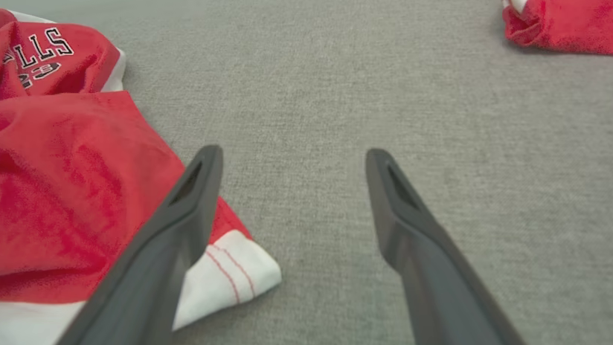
depth reading for the spot at pixel (210,102) ... 21 cm.
the spot at pixel (350,97) depth (from camera) ... 20 cm.
nearer to lens (the spot at pixel (200,239) / the spot at pixel (220,4)) ... The spot at pixel (200,239).
the spot at pixel (307,184) camera distance ... 16 cm.
the spot at pixel (248,36) range from camera ... 26 cm.
